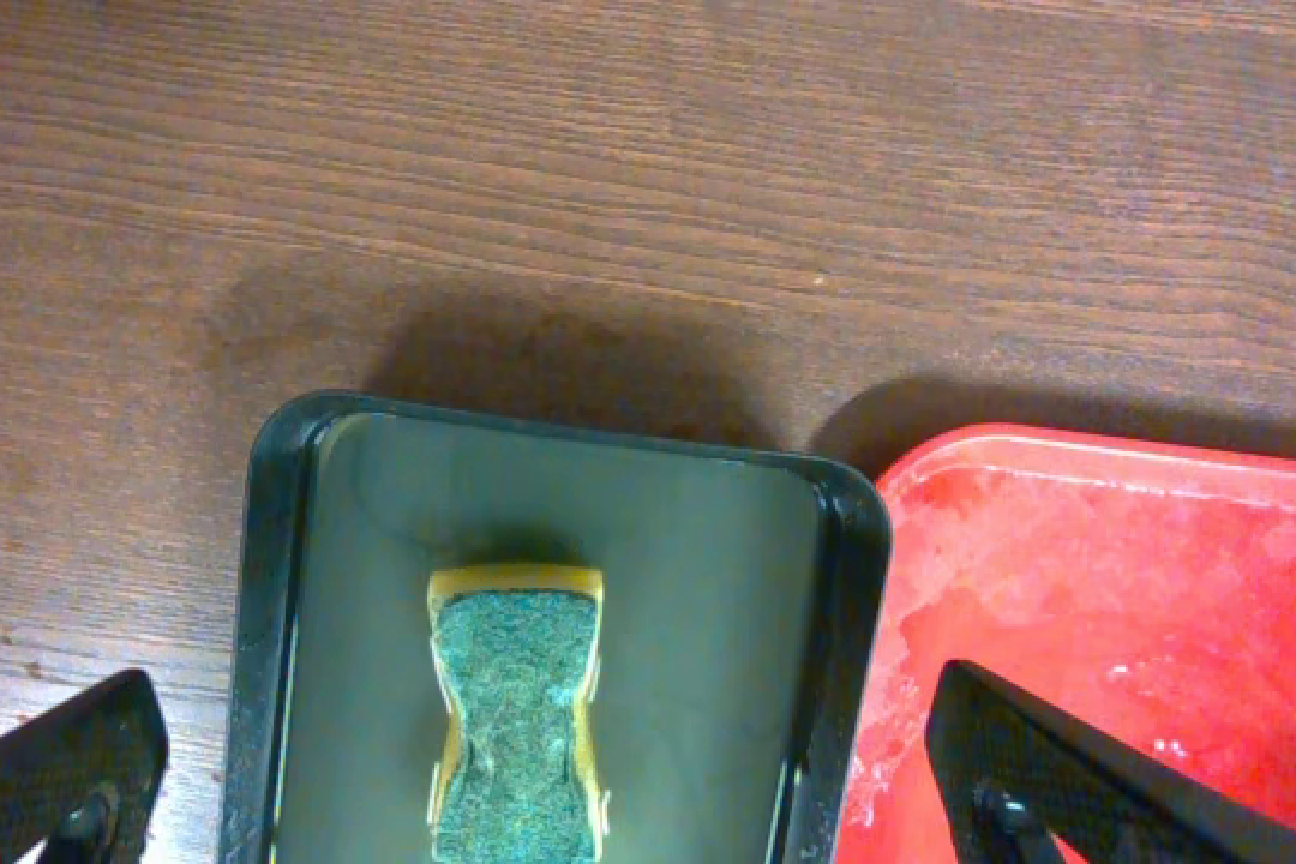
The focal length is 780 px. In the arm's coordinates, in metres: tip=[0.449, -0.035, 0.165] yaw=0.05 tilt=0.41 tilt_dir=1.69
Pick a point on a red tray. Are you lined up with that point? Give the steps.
Red tray: pixel (1107, 555)
Going straight down, the gripper lands at: (564, 508)
Gap right in the picture ≈ 0.187 m
Gap up in the picture ≈ -0.014 m
Picture right, in the arm's axes = (cos(yaw), sin(yaw)) = (cos(0.05), sin(0.05)) = (0.999, 0.050)
Picture up, in the arm's axes = (-sin(yaw), cos(yaw)) = (-0.050, 0.999)
Move = gap right × picture right + gap up × picture up = 0.187 × (0.999, 0.050) + (-0.014) × (-0.050, 0.999) = (0.188, -0.005) m
Target = tip + move = (0.449, -0.035) + (0.188, -0.005) = (0.637, -0.040) m
Distance to move = √(0.188² + (-0.005)²) = 0.188 m
Lined up (within 0.02 m)? 0.188 ≥ 0.02, so no
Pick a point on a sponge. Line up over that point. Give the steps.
Sponge: pixel (514, 807)
Going straight down, the gripper lands at: (564, 508)
Gap right in the picture ≈ -0.014 m
Gap up in the picture ≈ -0.091 m
Picture right, in the arm's axes = (cos(yaw), sin(yaw)) = (cos(0.05), sin(0.05)) = (0.999, 0.050)
Picture up, in the arm's axes = (-sin(yaw), cos(yaw)) = (-0.050, 0.999)
Move = gap right × picture right + gap up × picture up = -0.014 × (0.999, 0.050) + (-0.091) × (-0.050, 0.999) = (-0.009, -0.092) m
Target = tip + move = (0.449, -0.035) + (-0.009, -0.092) = (0.440, -0.127) m
Distance to move = √((-0.009)² + (-0.092)²) = 0.092 m
Lined up before moving (within 0.02 m)? 0.092 ≥ 0.02, so no
